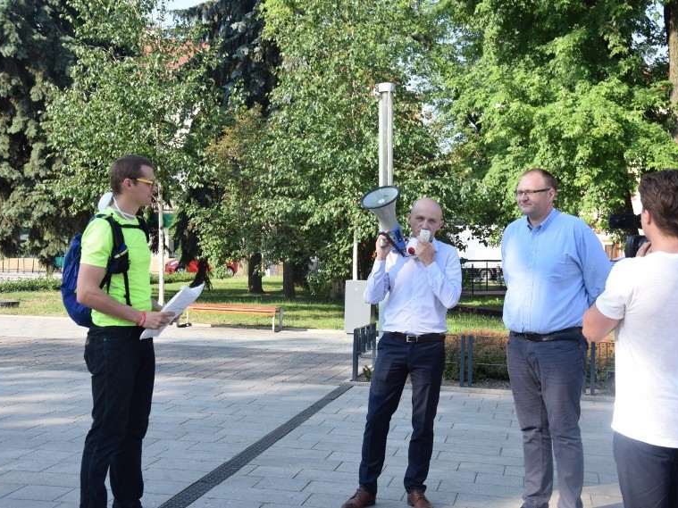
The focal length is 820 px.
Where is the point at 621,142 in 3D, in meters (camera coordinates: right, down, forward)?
(6.04, -2.39, 17.56)

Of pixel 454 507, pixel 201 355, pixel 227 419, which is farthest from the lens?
pixel 201 355

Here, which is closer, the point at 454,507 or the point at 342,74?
the point at 454,507

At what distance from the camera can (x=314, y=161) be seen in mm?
17854

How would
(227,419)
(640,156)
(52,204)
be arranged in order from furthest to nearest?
(52,204) → (640,156) → (227,419)

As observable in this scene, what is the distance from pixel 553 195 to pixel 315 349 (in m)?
8.74

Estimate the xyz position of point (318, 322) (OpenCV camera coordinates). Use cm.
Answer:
(-45, 150, 1782)

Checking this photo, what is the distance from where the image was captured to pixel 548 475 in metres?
4.55

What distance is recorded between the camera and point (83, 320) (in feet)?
13.1

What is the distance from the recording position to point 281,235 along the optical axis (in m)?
21.4

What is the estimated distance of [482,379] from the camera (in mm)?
9448

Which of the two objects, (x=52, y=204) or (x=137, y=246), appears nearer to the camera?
(x=137, y=246)

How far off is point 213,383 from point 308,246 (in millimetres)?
11873

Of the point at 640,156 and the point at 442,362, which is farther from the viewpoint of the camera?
the point at 640,156

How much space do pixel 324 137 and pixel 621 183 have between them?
673 cm

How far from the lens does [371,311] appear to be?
41.8 ft

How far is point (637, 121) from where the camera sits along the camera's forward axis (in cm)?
1738

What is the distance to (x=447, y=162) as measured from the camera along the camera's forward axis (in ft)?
64.5

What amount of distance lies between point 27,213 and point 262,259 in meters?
8.60

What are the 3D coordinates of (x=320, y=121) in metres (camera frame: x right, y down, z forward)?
(-0.42, -2.96, 18.23)

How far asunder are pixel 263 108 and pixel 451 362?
66.9 feet

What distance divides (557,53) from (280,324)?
8710 millimetres

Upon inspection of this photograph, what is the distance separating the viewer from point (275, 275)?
51.4m
